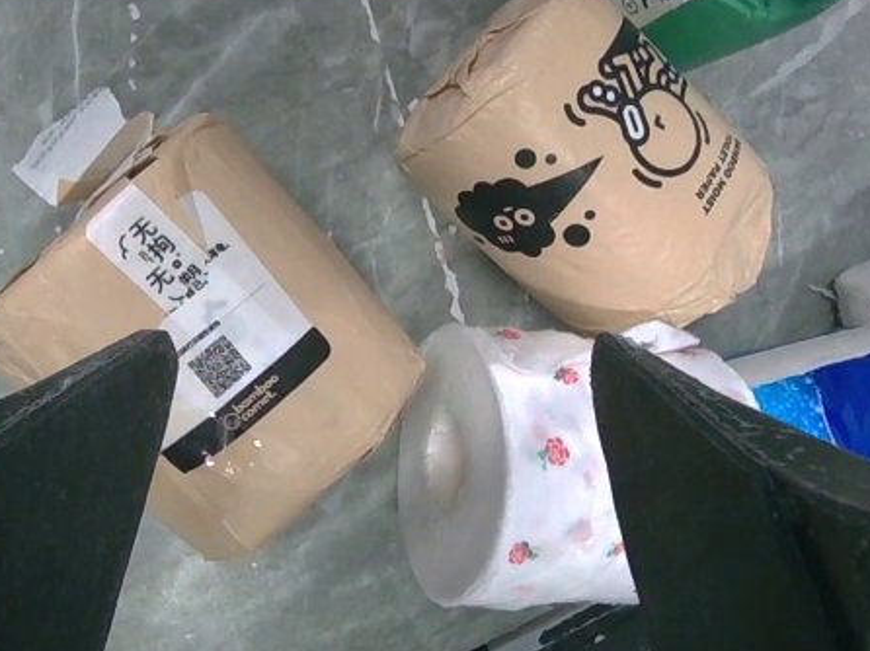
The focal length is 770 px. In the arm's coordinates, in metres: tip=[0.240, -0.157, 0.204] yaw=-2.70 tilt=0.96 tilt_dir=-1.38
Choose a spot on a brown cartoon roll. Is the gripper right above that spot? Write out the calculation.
Brown cartoon roll: pixel (564, 145)
Spot straight below the gripper: (315, 328)
Error right in the picture ≈ 0.088 m
Error up in the picture ≈ 0.064 m
Picture right, in the arm's axes = (cos(yaw), sin(yaw)) = (cos(-2.70), sin(-2.70)) = (-0.904, -0.427)
Picture up, in the arm's axes = (-sin(yaw), cos(yaw)) = (0.427, -0.904)
Move = error right * picture right + error up * picture up = 0.088 * (-0.904, -0.427) + 0.064 * (0.427, -0.904) = (-0.052, -0.095) m
New position = tip + move = (0.240, -0.157) + (-0.052, -0.095) = (0.188, -0.252) m
Distance to move = sqrt((-0.052)^2 + (-0.095)^2) = 0.108 m
Lined up (within 0.02 m)? 0.108 >= 0.02, so no
